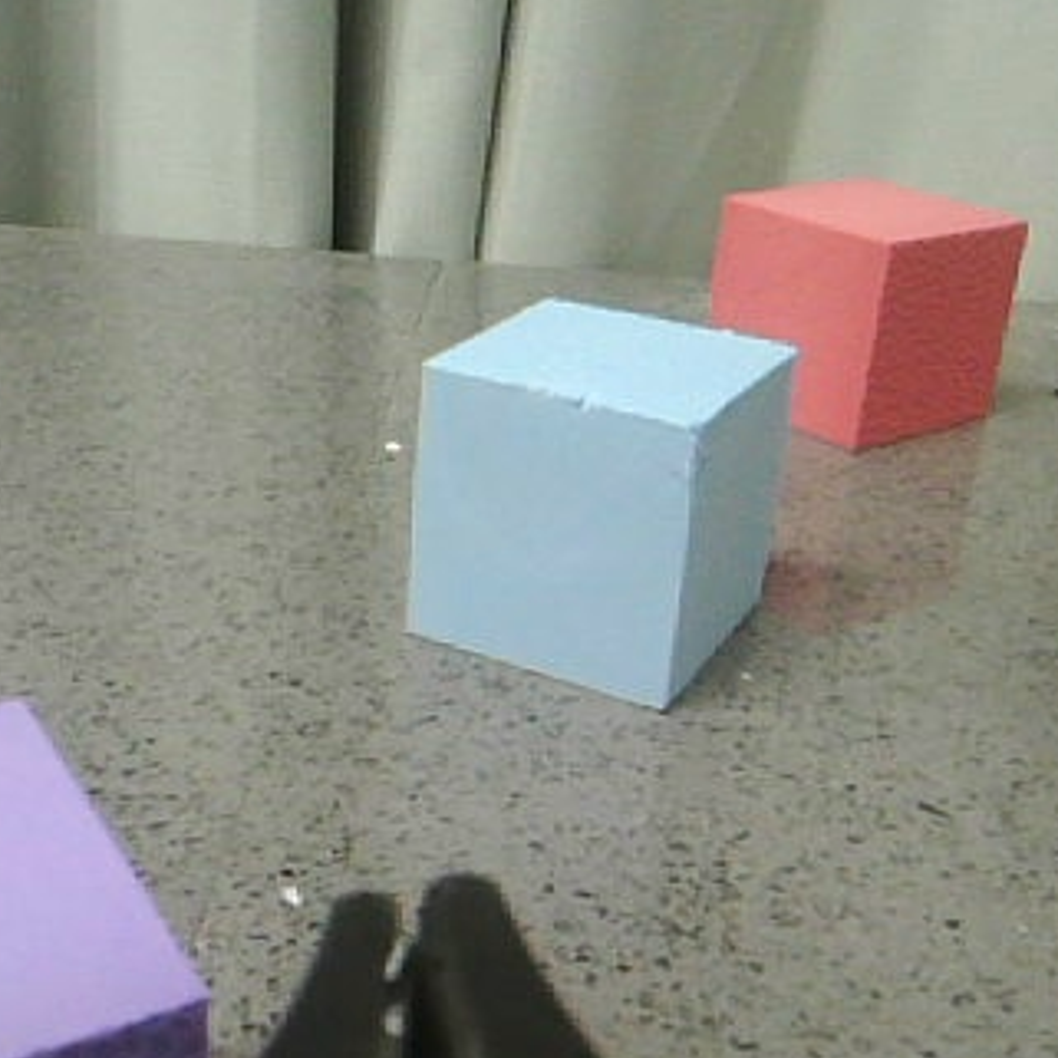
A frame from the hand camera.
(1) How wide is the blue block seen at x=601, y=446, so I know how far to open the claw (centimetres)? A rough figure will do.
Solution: That'd be about 8 centimetres.
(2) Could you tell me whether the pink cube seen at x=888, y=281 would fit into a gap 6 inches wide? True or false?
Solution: True
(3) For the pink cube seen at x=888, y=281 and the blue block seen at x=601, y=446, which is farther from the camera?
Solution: It's the pink cube.
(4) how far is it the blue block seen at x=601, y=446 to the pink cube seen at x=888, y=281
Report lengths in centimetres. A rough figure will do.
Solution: Around 17 centimetres, point to point.
